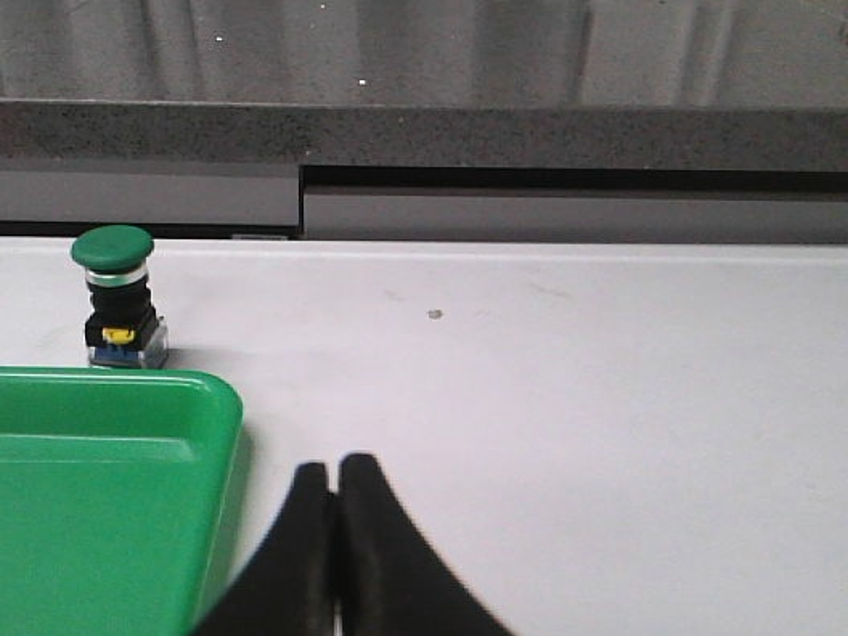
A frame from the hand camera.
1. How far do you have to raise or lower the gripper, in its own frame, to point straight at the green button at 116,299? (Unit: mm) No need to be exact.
down: 60
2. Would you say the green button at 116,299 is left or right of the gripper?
left
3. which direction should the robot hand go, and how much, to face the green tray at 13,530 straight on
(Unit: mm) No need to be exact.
left: 133, then down: 130
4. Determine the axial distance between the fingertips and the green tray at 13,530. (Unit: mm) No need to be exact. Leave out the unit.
172
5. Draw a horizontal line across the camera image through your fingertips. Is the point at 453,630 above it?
no
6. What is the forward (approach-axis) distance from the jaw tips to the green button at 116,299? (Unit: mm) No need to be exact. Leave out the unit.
256
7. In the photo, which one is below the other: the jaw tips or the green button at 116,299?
the jaw tips
